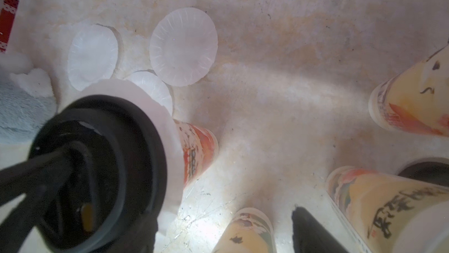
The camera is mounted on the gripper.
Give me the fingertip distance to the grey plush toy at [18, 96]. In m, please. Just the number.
0.392
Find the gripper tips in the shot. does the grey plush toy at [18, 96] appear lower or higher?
higher
